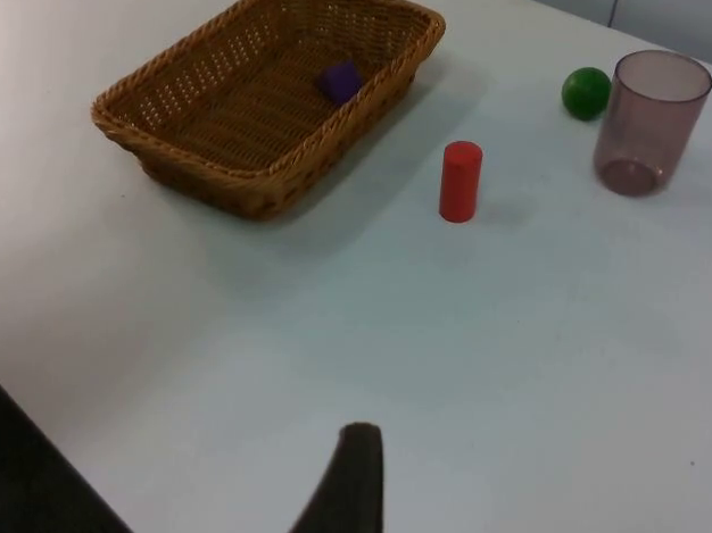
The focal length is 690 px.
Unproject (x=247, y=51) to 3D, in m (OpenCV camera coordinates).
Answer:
(-0.108, -0.213, 0.698)

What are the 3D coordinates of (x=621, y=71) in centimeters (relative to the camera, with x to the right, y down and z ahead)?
(20.2, -14.9, 53.9)

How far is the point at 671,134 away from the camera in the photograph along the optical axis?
523 millimetres

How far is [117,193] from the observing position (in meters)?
0.598

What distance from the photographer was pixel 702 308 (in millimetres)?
498

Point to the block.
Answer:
(340, 80)

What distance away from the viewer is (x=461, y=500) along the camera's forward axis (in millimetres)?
405

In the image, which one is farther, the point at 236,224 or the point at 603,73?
the point at 603,73

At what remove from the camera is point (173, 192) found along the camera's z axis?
1.961 ft

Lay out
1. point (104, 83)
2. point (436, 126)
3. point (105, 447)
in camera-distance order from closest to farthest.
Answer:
point (105, 447), point (436, 126), point (104, 83)

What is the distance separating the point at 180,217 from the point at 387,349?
0.710 ft

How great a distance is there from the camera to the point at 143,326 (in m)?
0.499

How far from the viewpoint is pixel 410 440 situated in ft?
1.417

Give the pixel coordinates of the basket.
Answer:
[195, 168]

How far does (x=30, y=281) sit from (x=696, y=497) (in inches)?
18.90

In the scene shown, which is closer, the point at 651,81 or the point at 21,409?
the point at 21,409

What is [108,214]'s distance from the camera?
58.1 centimetres

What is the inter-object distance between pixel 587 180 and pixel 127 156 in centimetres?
40.5

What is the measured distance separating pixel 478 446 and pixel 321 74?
38.7 centimetres
